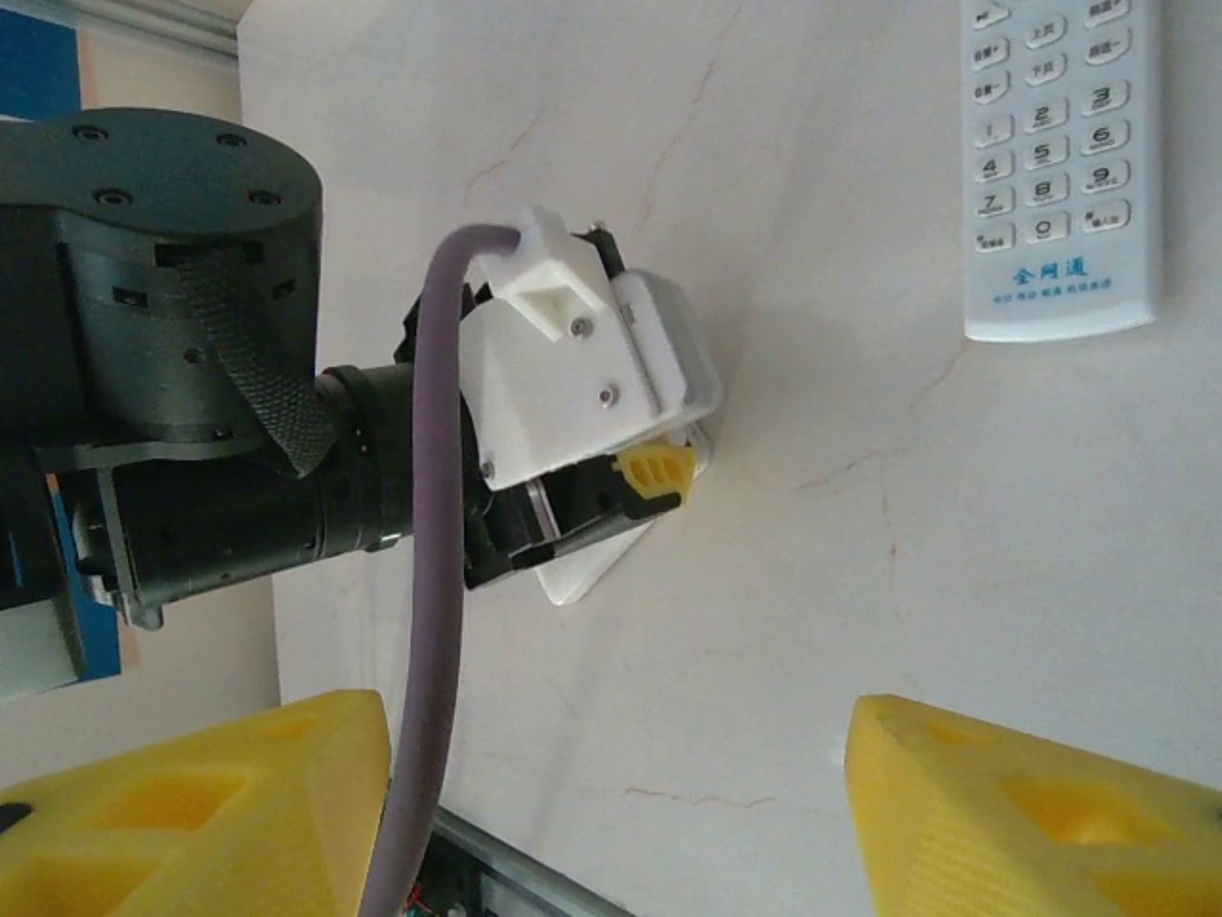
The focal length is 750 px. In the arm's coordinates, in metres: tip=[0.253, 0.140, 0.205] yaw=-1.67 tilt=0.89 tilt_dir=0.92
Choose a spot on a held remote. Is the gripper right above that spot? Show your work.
Held remote: pixel (583, 574)
Going straight down, the gripper lands at: (1076, 552)
Gap right in the image ≈ -0.222 m
Gap up in the image ≈ -0.039 m
Image right, in the arm's axes = (cos(yaw), sin(yaw)) = (cos(-1.67), sin(-1.67)) = (-0.099, -0.995)
Image up, in the arm's axes = (-sin(yaw), cos(yaw)) = (0.995, -0.099)
Move = gap right * image right + gap up * image up = -0.222 * (-0.099, -0.995) + (-0.039) * (0.995, -0.099) = (-0.017, 0.225) m
Goal = tip + move = (0.253, 0.140) + (-0.017, 0.225) = (0.236, 0.365) m
Length of the move = sqrt((-0.017)^2 + 0.225^2) = 0.226 m
Lined up (within 0.02 m)? 0.226 >= 0.02, so no
